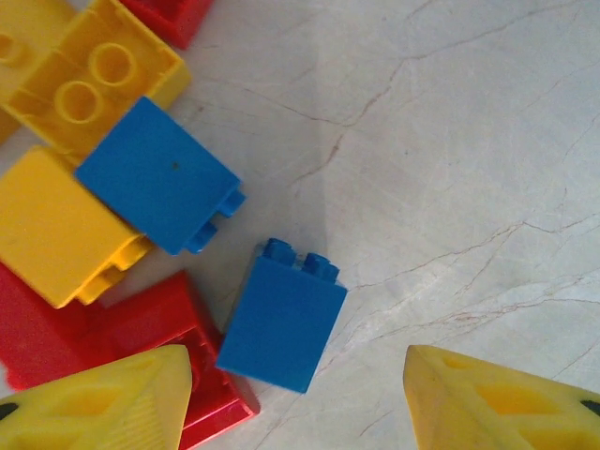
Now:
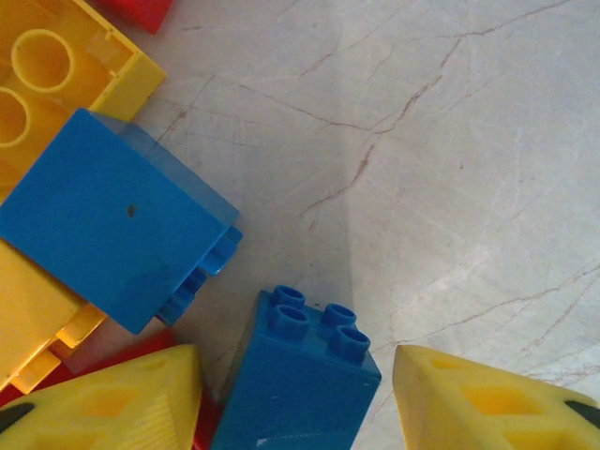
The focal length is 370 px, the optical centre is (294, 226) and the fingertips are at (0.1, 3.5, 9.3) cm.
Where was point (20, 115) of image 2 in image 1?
[91, 102]
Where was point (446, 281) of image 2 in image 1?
[398, 239]
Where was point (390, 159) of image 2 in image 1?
[354, 146]
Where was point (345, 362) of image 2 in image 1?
[322, 280]
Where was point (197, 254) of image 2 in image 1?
[217, 200]
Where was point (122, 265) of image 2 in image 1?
[166, 205]
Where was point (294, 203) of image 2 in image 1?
[284, 177]
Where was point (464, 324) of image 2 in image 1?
[412, 272]
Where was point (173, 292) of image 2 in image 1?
[199, 229]
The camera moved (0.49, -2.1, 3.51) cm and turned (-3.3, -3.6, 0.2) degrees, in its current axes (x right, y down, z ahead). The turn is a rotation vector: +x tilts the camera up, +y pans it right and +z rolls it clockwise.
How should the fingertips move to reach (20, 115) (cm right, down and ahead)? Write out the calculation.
Match in image 1: (91, 102)
Lens distortion: small
With the camera's turn undone = (91, 102) rotated by (3.3, 3.6, -0.2) degrees = (116, 83)
Shift in x = 116 - 20 = 96 px
Pixels from centre = 116 - 294 = -178 px
Depth = (focal length · move right - pixels from centre · move ahead) / shift = (370 · 0.49 - (-178) · 3.51) / 96 = (181.3 - (-624.78)) / 96 = 806.08 / 96 = 8.4 cm
Right of the camera = (x - centre x) · depth / focal length = (20 - 294) · 8.4 / 370 = -6.2 cm
Down from the camera = (y - centre y) · depth / focal length = (115 - 226) · 8.4 / 370 = -2.5 cm
From the fingertips = (right, down, depth) - fingertips = (-6.2, -2.5, 8.4) - (0.1, 3.5, 9.3) = (-6.3, -6.0, -0.9) cm
Between the fingers? no
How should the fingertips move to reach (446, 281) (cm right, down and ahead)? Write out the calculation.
Match in image 1: (398, 239)
Lens distortion: small
With the camera's turn undone = (398, 239) rotated by (3.3, 3.6, -0.2) degrees = (424, 217)
Shift in y = 217 - 281 = -64 px
Pixels from centre = 217 - 226 = -9 px
Depth = (focal length · move down - pixels from centre · move ahead) / shift = (370 · (-2.1) - (-9) · 3.51) / (-64) = (-777 - (-31.59)) / (-64) = -745.41 / (-64) = 11.6 cm
Right of the camera = (x - centre x) · depth / focal length = (446 - 294) · 11.6 / 370 = 4.8 cm
Down from the camera = (y - centre y) · depth / focal length = (281 - 226) · 11.6 / 370 = 1.7 cm
From the fingertips = (right, down, depth) - fingertips = (4.8, 1.7, 11.6) - (0.1, 3.5, 9.3) = (4.7, -1.8, 2.3) cm
Between the fingers? no
